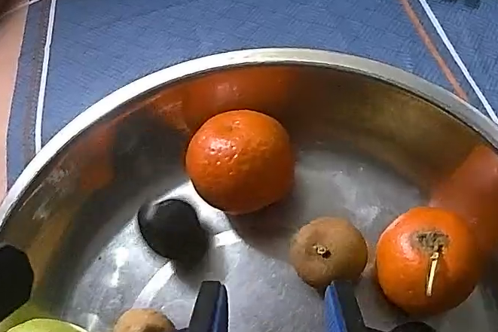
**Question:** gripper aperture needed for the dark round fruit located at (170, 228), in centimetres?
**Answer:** Looks like 2.3 centimetres.

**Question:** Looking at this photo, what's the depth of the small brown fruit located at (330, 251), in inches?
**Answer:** It's about 5.9 inches away.

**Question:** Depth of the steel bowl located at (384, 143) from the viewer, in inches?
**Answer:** Roughly 6.8 inches from the viewpoint.

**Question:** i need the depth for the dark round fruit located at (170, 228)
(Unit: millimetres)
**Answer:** 174 millimetres, roughly.

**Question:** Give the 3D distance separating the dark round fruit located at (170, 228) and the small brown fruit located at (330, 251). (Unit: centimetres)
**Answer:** Around 6.3 centimetres.

